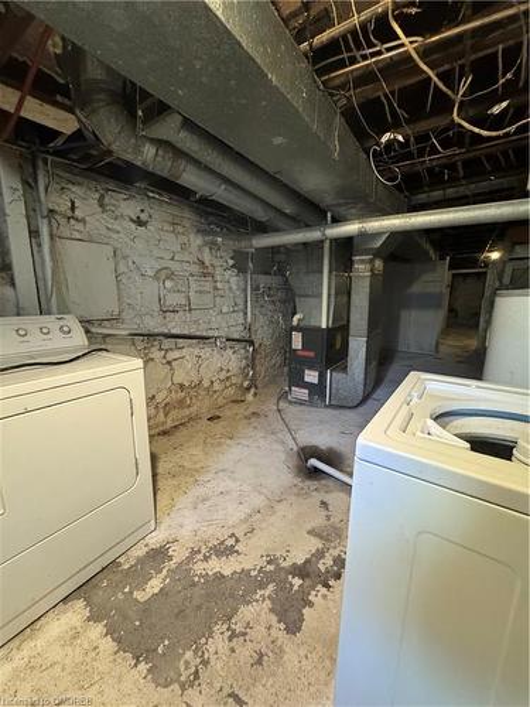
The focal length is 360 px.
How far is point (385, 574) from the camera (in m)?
1.142
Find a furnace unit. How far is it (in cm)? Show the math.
Pixel: (314, 362)
Endpoints: (301, 402), (325, 328)
Size in pixels = √((325 - 301)² + (402 - 328)²) = 78 px
Real size ≈ 78.0 cm
Distance = focal length × real size / size in pixels = 360 × 78.0 / 78 = 360.0 cm
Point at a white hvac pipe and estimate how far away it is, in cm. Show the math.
Pixel: (325, 284)
Endpoints: (324, 328), (327, 241)
Size in pixels = √((327 - 324)² + (328 - 241)²) = 87 px
Real size ≈ 83.4 cm
Distance = focal length × real size / size in pixels = 360 × 83.4 / 87 = 345.1 cm
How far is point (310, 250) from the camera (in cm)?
367.0
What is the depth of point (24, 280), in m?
2.188
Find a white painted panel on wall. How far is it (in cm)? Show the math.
Pixel: (88, 279)
Endpoints: (75, 241), (99, 318)
Size in pixels = √((99 - 75)² + (318 - 241)²) = 81 px
Real size ≈ 56.6 cm
Distance = focal length × real size / size in pixels = 360 × 56.6 / 81 = 251.6 cm
